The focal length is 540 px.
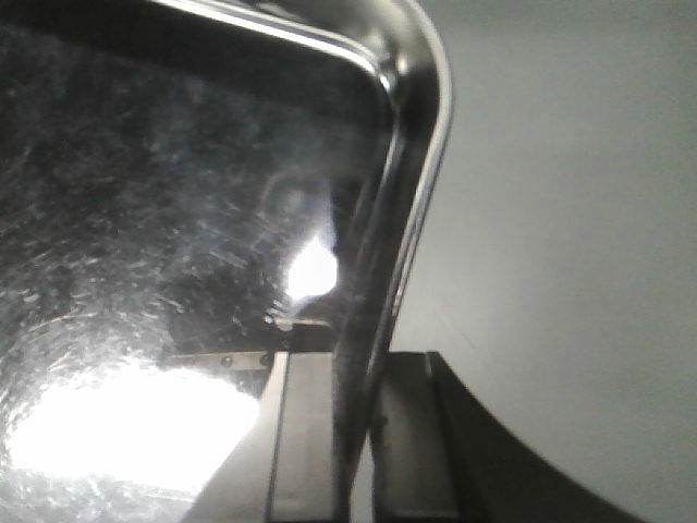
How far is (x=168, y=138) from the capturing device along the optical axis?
0.15m

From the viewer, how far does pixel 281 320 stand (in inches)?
5.80

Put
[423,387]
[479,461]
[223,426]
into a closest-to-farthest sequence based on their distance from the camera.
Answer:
1. [479,461]
2. [423,387]
3. [223,426]

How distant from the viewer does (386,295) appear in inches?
5.67

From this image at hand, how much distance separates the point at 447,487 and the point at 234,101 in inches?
4.49

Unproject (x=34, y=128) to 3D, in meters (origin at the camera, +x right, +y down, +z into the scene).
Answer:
(-0.086, -0.031, 0.150)

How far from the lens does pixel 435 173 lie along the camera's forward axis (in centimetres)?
14.6

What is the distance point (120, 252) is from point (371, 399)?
86 millimetres

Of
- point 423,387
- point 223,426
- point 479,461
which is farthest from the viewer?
point 223,426

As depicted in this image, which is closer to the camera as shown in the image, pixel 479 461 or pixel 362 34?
pixel 479 461

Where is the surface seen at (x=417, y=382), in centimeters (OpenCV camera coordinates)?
(1.3, 2.6, 10.2)

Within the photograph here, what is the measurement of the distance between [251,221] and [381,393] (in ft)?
0.23

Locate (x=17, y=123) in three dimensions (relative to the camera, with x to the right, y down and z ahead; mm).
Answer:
(-90, -32, 149)

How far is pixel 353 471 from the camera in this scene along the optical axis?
4.80 inches

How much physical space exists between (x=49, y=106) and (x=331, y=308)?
0.310 feet

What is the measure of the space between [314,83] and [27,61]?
0.08 m

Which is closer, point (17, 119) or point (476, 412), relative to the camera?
point (476, 412)

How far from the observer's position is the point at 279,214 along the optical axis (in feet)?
0.49

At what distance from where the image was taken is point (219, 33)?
0.495ft

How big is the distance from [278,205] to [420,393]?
2.85 inches

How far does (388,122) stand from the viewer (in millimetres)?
152

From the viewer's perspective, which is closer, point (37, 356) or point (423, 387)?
point (423, 387)

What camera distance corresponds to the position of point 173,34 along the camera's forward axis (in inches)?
5.91
